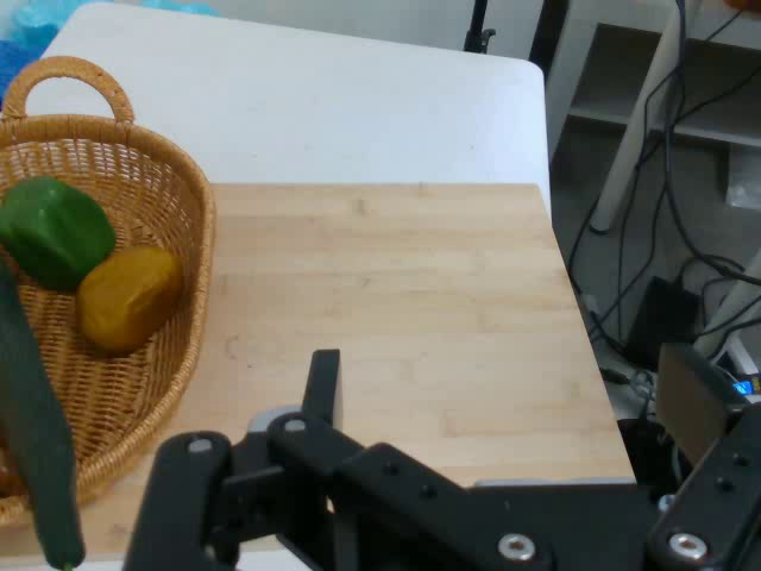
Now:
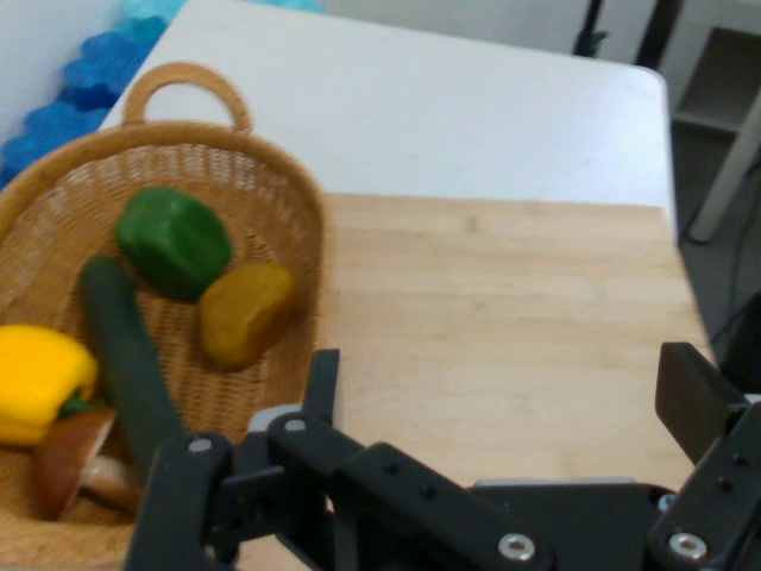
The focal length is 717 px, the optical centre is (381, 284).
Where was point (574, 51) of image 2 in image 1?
[466, 48]
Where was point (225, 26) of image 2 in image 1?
[114, 29]
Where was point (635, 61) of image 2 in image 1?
[530, 60]
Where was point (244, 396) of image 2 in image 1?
[131, 379]
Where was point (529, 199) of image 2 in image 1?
[416, 182]
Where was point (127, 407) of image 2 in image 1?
[2, 390]
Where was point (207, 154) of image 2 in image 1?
[90, 147]
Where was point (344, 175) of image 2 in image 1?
[235, 167]
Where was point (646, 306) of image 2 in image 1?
[523, 274]
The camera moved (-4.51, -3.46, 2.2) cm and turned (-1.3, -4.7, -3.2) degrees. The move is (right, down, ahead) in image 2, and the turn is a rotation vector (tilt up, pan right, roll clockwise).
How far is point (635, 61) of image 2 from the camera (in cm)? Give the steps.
Match in image 1: (530, 60)
Lens distortion: small
Corrected for the turn = (530, 60) rotated by (1.3, 4.7, 3.2) degrees = (607, 48)
Parallax in x = 607 - 635 = -28 px
Pixels from centre = 607 - 381 = 226 px
Depth = (focal length * move right - pixels from centre * move ahead) / parallax = (717 * (-4.51) - 226 * 2.2) / (-28) = (-3233.67 - 497.2) / (-28) = -3730.87 / (-28) = 133.2 cm
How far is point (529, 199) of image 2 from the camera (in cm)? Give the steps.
Match in image 1: (416, 182)
Lens distortion: small
Corrected for the turn = (416, 182) rotated by (1.3, 4.7, 3.2) degrees = (482, 168)
Parallax in x = 482 - 529 = -47 px
Pixels from centre = 482 - 381 = 101 px
Depth = (focal length * move right - pixels from centre * move ahead) / parallax = (717 * (-4.51) - 101 * 2.2) / (-47) = (-3233.67 - 222.2) / (-47) = -3455.87 / (-47) = 73.5 cm
